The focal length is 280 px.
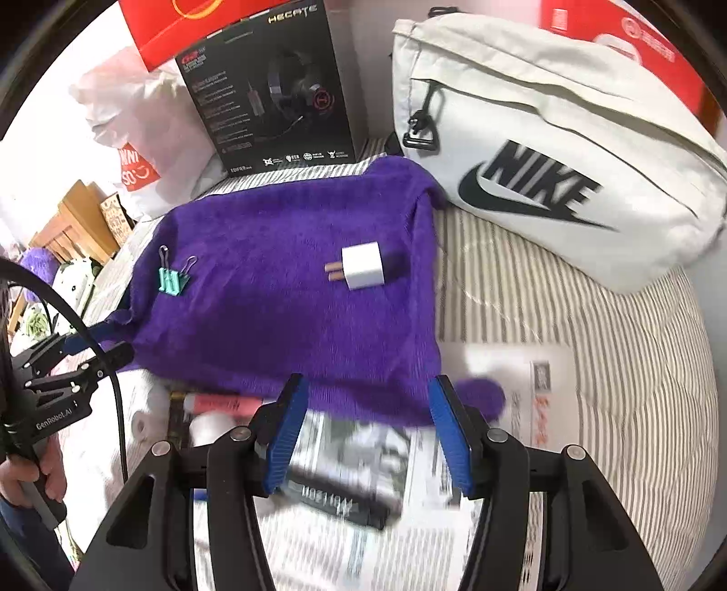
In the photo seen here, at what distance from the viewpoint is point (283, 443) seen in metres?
0.077

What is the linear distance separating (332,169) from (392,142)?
3.51 inches

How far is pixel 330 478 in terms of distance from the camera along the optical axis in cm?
15.7

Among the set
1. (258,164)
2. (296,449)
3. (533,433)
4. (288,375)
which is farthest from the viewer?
(258,164)

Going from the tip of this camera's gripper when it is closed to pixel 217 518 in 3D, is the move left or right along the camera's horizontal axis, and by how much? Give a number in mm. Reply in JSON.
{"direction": "left", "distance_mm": 34}

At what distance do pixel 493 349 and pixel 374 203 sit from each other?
0.562 feet

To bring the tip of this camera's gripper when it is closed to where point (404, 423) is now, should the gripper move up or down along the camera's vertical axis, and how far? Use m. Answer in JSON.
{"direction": "down", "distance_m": 0.031}

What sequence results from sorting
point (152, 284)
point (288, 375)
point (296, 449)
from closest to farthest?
point (296, 449) < point (288, 375) < point (152, 284)

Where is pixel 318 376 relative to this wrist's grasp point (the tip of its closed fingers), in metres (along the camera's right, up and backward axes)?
(-0.037, -0.010, -0.061)

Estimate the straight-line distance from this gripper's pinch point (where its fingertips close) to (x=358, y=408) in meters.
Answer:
0.029

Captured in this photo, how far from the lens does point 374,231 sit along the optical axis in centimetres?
25.2

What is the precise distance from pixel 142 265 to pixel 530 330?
0.408 m

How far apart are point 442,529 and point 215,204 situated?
1.258ft

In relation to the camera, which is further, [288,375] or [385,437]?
[288,375]

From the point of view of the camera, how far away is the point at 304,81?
0.231m

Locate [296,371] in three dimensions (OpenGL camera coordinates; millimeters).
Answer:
(-53, -45, -193)

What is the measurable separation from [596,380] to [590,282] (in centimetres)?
9.6

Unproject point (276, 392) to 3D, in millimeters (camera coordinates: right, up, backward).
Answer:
(-55, -49, -154)

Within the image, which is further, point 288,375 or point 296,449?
point 288,375

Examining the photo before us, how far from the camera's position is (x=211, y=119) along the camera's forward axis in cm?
27.2

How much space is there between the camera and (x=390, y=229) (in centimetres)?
24.9

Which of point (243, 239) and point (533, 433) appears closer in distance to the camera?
point (533, 433)

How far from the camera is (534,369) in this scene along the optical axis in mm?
164

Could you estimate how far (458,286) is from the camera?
0.218 meters

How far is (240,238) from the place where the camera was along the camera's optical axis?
0.920ft

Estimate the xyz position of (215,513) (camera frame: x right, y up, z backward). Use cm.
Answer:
(-3.4, -4.5, -4.3)

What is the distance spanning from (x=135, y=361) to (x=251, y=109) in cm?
31.9
